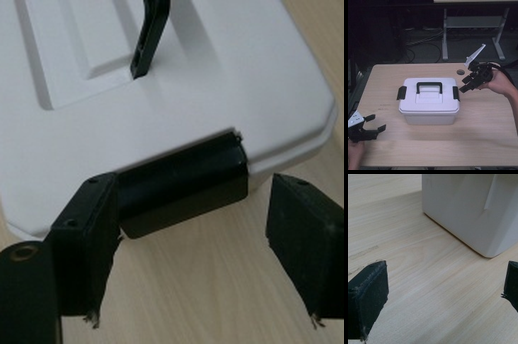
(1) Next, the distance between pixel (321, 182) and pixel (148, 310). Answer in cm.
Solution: 19.2
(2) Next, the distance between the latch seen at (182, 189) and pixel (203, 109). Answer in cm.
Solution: 4.1
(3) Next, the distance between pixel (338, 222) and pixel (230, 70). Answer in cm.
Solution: 10.9
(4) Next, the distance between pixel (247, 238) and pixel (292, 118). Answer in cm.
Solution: 15.4
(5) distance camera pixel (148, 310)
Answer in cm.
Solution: 26.8
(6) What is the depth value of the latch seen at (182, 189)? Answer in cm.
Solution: 14.5
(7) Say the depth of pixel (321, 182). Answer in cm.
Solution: 28.6
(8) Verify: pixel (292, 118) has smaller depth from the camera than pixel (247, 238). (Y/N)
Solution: Y
